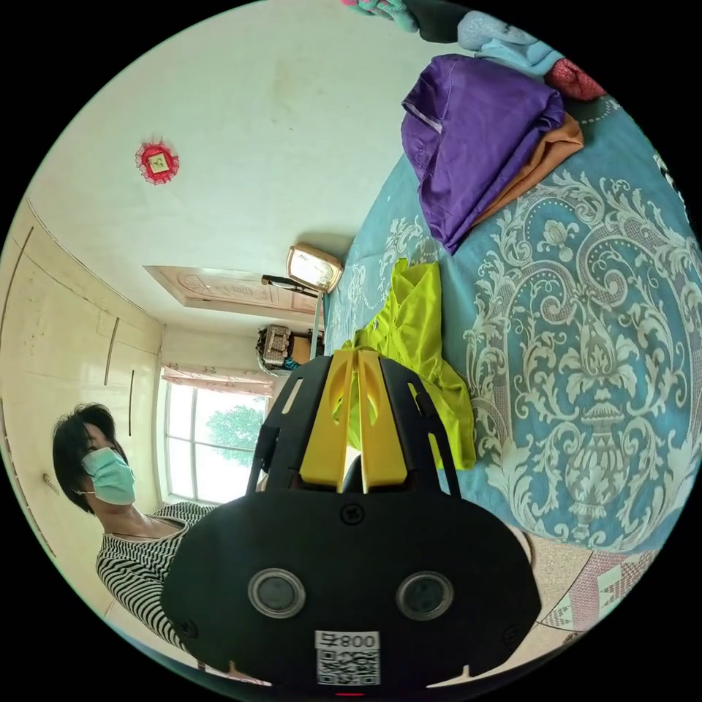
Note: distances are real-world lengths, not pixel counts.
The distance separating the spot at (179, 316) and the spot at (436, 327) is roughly 4.17 m.
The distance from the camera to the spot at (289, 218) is 1.08 m.
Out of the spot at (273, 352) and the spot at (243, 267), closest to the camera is the spot at (243, 267).
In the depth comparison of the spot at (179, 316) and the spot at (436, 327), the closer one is the spot at (436, 327).
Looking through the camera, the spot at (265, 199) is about 0.91 m away.
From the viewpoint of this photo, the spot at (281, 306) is 2.76 m away.
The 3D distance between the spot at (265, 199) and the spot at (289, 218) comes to 0.20 m.
